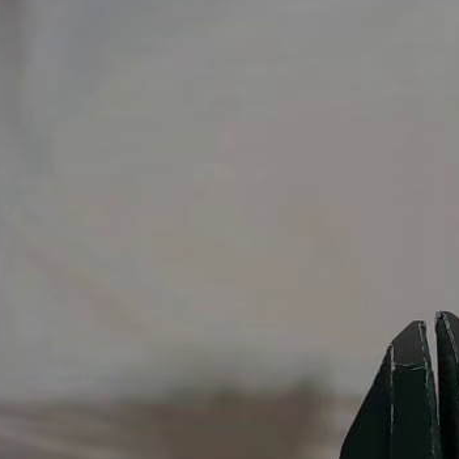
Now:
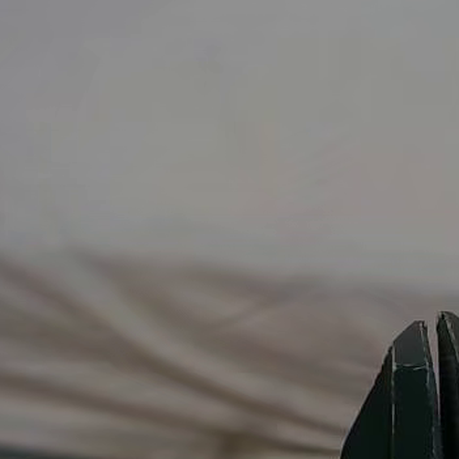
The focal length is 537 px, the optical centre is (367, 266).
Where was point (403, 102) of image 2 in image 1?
out of view
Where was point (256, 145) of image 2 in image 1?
[341, 270]
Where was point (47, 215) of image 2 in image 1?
[191, 370]
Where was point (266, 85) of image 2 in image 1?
[336, 201]
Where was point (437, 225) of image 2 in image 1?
out of view
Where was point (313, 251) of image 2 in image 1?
hidden
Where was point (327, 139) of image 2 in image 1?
[399, 251]
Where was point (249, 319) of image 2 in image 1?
hidden
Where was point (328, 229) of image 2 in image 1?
hidden
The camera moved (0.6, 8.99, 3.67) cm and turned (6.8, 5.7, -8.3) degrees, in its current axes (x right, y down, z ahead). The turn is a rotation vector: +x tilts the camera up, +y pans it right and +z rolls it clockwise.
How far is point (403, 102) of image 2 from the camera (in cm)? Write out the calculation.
Same point in image 1: out of view, so can't triangulate
Estimated depth: about 28.6 cm
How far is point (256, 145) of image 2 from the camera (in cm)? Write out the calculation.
Same point in image 1: (341, 270)
Lens distortion: small
Corrected for the turn = (341, 270) rotated by (-6.8, -5.7, 8.3) degrees = (282, 326)
Parallax in y = 326 - 145 = 181 px
Pixels from centre = 326 - 266 = 60 px
Depth = (focal length * move down - pixels from centre * move ahead) / parallax = (537 * 8.99 - 60 * 3.67) / 181 = (4827.63 - 220.2) / 181 = 4607.43 / 181 = 25.5 cm
